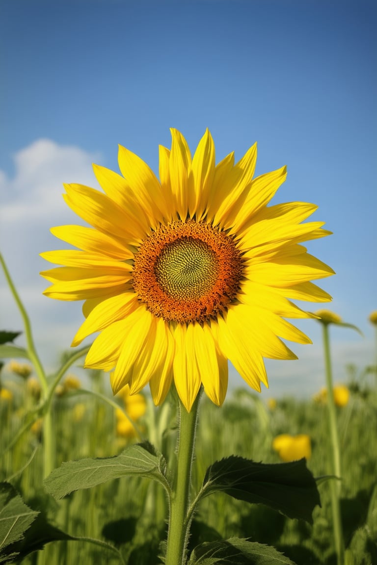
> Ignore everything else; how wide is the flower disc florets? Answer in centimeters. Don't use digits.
seven centimetres
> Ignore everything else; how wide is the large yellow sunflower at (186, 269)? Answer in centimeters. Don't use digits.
twenty centimetres
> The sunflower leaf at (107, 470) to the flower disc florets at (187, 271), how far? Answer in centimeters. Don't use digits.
sixteen centimetres
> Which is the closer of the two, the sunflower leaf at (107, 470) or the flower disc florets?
the sunflower leaf
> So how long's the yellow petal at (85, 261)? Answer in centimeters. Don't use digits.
six centimetres
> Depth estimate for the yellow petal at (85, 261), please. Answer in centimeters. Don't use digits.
sixty centimetres
